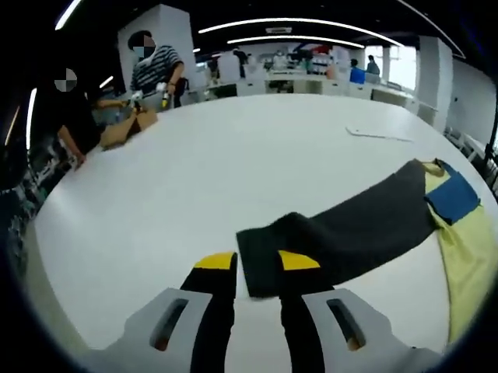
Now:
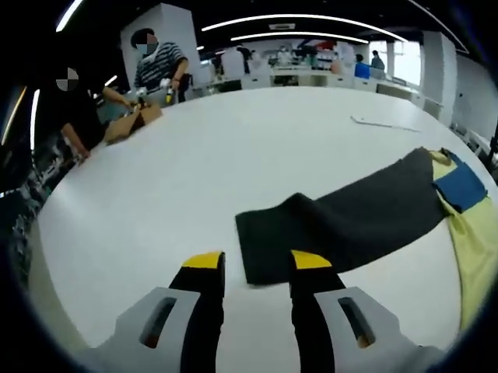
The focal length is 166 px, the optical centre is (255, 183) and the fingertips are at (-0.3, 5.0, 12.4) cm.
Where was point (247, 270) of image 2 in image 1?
[248, 285]
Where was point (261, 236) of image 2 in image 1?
[259, 254]
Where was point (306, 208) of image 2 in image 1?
[301, 227]
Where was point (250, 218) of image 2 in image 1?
[250, 236]
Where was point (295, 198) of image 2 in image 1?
[290, 217]
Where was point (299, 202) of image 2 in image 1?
[295, 221]
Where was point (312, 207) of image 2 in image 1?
[307, 225]
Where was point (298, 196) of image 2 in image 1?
[293, 216]
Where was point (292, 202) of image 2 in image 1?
[287, 221]
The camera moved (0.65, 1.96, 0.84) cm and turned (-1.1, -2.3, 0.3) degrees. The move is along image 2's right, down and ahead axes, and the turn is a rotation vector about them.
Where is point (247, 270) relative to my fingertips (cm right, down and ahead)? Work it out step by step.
In image 1: (248, 285)
Lens distortion: too large to triangulate
Estimated depth ≈ 14.2 cm
Right of the camera ≈ -0.8 cm
Down from the camera ≈ 8.3 cm
From the fingertips = (right, down, depth) - fingertips = (-0.8, 8.3, 14.2) - (-0.3, 5.0, 12.4) = (-0.5, 3.3, 1.8) cm
Between the fingers? no
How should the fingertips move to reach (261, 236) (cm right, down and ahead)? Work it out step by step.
In image 1: (259, 254)
Lens distortion: too large to triangulate
Estimated depth ≈ 16.9 cm
Right of the camera ≈ 0.6 cm
Down from the camera ≈ 5.6 cm
From the fingertips = (right, down, depth) - fingertips = (0.6, 5.6, 16.9) - (-0.3, 5.0, 12.4) = (0.9, 0.6, 4.5) cm
Between the fingers? no
